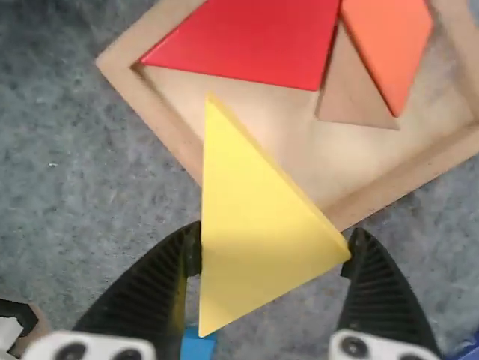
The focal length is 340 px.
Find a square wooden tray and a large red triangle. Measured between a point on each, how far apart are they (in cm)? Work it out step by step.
Square wooden tray: pixel (355, 169), depth ≈ 16.0 cm
Large red triangle: pixel (268, 41), depth ≈ 13.2 cm
Offset across the image ≈ 6.5 cm
Depth offset = 16.0 - 13.2 = 2.8 cm
Distance = √(offset across the image² + depth offset²) = √(6.5² + 2.8²) = 7.1 cm
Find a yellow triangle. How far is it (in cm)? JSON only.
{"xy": [268, 241], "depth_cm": 11.2}
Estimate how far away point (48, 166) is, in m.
0.158
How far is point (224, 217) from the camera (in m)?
0.110
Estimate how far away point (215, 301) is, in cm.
12.8
